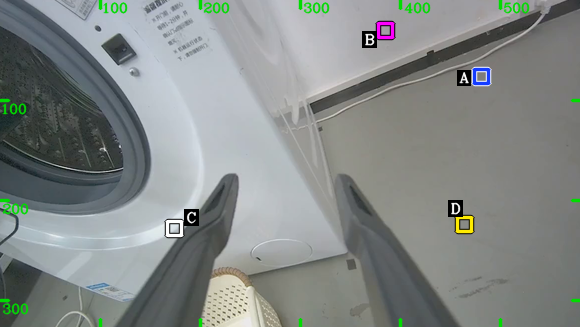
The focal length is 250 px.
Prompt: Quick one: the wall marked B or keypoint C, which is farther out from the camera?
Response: the wall marked B

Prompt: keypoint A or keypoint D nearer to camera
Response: keypoint D

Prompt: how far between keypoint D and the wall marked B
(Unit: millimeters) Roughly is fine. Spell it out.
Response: five hundred forty-nine millimetres

